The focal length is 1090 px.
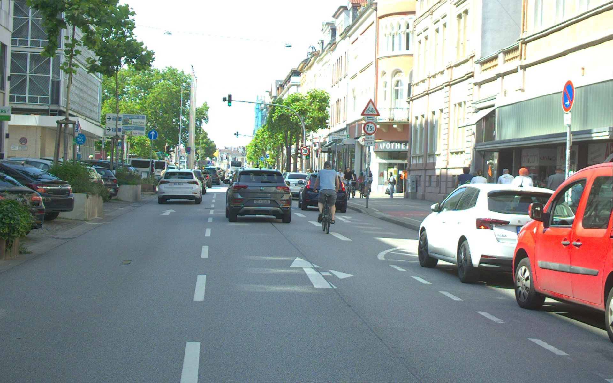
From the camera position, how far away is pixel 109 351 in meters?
9.20

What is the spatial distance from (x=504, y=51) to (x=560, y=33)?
34.8ft

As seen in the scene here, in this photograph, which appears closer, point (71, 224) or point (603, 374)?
point (603, 374)

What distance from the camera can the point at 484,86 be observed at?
48066 mm

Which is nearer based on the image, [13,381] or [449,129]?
[13,381]

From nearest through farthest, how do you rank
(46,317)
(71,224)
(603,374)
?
(603,374)
(46,317)
(71,224)

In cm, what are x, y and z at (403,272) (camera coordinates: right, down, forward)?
(153, 130, 1691)

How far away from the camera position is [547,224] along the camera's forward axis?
1252 cm

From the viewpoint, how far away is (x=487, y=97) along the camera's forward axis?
4734 centimetres

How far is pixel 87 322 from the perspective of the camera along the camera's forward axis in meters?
10.7

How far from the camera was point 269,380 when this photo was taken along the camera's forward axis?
25.9 feet

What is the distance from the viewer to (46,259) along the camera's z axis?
18.0m

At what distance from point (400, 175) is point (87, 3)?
39013 mm

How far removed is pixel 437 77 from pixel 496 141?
62.8 feet

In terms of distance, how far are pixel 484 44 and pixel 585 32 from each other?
14162 mm

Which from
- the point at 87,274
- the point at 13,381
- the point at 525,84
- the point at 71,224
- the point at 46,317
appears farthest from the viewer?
the point at 525,84

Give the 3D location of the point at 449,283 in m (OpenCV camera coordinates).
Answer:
(2.07, 1.36, 15.65)

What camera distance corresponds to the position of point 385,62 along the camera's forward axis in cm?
7982

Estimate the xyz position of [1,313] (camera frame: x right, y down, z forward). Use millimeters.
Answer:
(-3149, 1303, 11352)

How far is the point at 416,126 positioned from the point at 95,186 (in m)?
48.2

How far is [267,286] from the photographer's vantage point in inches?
557

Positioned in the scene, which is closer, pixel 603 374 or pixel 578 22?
pixel 603 374

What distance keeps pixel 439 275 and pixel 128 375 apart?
9.29m
